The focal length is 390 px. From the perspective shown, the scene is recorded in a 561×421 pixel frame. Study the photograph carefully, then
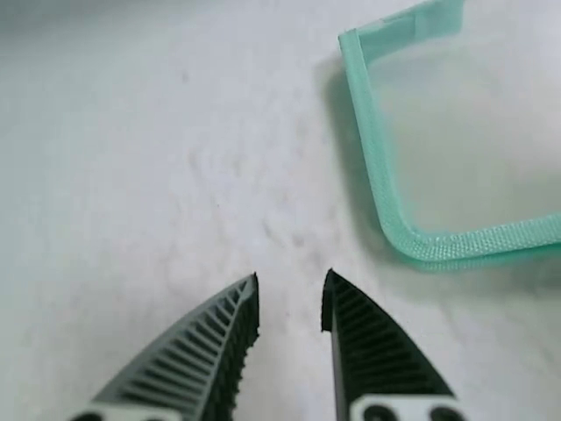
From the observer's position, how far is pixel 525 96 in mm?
188

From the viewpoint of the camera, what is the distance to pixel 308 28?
0.242m

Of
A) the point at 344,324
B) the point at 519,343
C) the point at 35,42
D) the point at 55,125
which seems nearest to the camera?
the point at 344,324

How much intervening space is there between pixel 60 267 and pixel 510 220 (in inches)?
8.83

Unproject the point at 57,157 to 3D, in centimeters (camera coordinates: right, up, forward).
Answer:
(-14.1, 3.5, 25.3)

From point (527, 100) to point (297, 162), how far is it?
11.2cm

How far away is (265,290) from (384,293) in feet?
0.174

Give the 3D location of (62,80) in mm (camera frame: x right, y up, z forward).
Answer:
(-155, 94, 283)

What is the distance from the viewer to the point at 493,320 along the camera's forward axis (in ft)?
0.506

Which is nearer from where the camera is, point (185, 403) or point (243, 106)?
point (185, 403)

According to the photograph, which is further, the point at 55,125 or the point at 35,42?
the point at 35,42

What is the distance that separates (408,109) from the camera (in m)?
0.202

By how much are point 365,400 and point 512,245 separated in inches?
3.81

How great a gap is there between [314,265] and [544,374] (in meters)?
0.096

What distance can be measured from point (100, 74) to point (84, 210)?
0.104 metres

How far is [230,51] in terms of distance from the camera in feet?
0.825

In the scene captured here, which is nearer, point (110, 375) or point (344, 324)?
point (344, 324)

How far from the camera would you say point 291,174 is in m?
0.204

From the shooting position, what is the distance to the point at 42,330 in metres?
0.204

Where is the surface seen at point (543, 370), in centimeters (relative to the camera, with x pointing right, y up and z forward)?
(9.6, -5.7, 14.4)

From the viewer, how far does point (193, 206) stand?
212mm

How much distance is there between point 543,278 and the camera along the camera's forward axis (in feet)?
0.511

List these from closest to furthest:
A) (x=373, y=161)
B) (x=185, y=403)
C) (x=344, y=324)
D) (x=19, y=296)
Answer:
1. (x=185, y=403)
2. (x=344, y=324)
3. (x=373, y=161)
4. (x=19, y=296)
